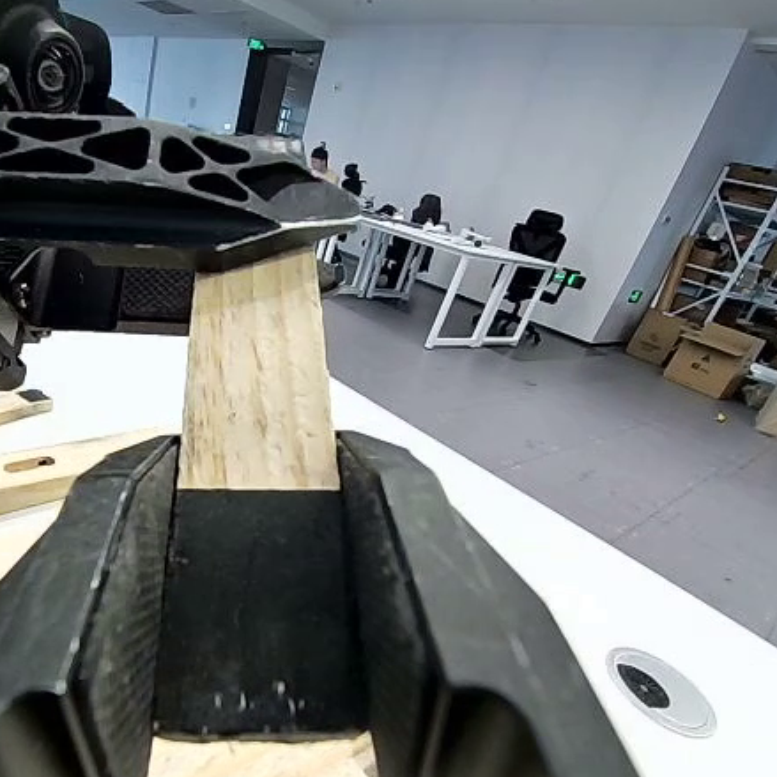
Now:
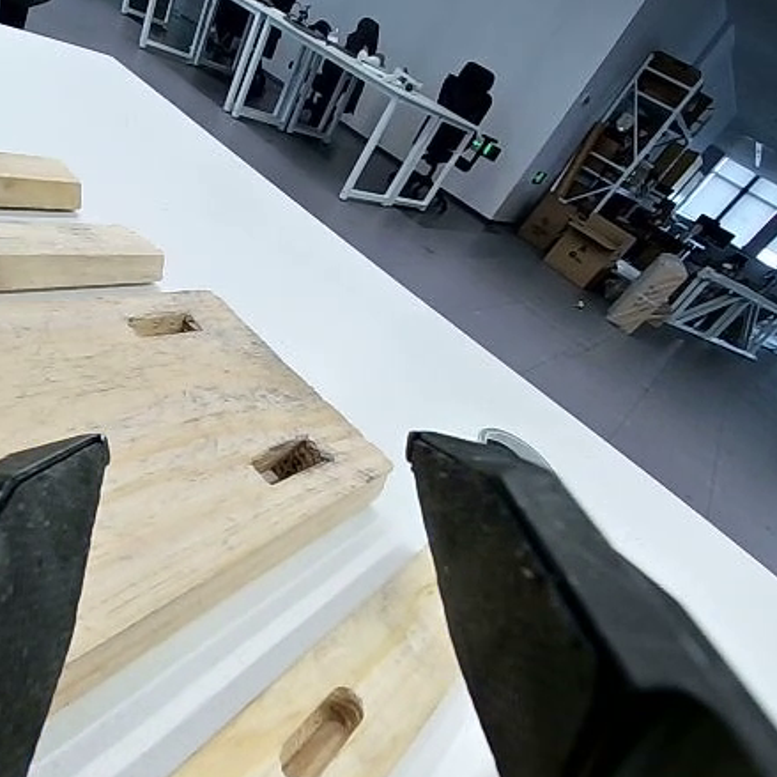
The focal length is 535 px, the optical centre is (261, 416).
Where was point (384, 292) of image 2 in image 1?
[476, 491]
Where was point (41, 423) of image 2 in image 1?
hidden
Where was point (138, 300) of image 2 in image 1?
hidden
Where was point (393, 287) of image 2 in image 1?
[484, 482]
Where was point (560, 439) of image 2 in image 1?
[705, 651]
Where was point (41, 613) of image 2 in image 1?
on the gripper
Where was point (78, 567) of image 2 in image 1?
on the gripper
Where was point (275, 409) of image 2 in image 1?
hidden
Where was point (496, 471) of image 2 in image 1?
on the gripper
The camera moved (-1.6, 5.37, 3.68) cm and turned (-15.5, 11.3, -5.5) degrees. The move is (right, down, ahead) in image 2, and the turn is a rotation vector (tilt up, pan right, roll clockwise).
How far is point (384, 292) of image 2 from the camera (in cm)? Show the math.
Same point in image 1: (476, 491)
Lens distortion: small
Corrected for the turn = (476, 491) rotated by (15.5, -11.3, 5.5) degrees = (359, 359)
Shift in y = 359 − 292 = 67 px
Pixels from centre = 359 − 416 = -57 px
Depth = (focal length × move down − pixels from centre × move ahead) / shift = (535 × 5.37 − (-57) × 3.68) / 67 = (2872.95 − (-209.76)) / 67 = 3082.71 / 67 = 46.0 cm
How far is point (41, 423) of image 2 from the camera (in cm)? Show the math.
Same point in image 1: hidden, so can't triangulate
Depth by eye ≈ 17.2 cm
